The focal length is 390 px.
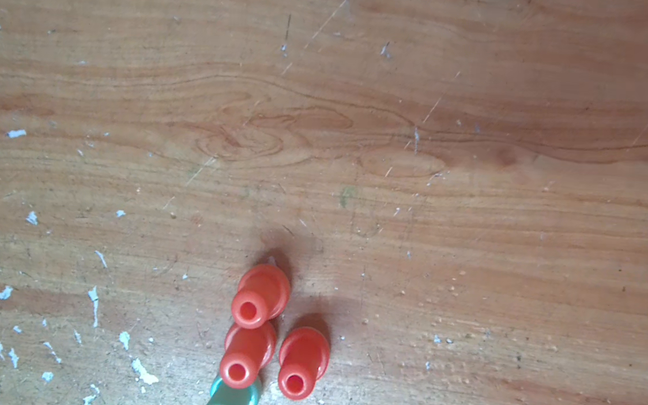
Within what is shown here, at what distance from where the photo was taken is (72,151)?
21.9 cm

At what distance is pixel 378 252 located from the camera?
0.20m

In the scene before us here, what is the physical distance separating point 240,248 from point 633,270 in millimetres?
206

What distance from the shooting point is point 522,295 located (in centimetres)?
19.7

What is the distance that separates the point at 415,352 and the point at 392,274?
4.2 centimetres

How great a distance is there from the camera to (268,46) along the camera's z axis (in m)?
0.20

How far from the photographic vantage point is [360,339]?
0.21 metres

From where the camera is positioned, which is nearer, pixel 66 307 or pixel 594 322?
pixel 594 322

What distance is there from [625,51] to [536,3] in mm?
49

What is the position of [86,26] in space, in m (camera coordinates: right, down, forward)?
(-0.123, -0.086, 0.214)

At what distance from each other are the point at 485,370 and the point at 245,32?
0.21m

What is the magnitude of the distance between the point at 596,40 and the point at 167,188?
0.23 m

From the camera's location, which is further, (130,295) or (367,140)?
(130,295)

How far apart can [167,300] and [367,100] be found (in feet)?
0.49

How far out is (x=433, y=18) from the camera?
0.19m

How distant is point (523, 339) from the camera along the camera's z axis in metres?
0.20

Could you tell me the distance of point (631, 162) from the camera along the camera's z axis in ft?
0.61

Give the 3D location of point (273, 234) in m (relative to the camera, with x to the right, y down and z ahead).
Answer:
(-0.026, 0.016, 0.210)

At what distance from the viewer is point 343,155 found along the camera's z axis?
203 millimetres

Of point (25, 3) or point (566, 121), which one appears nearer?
point (566, 121)

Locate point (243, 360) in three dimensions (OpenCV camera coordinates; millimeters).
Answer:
(-36, 68, 179)
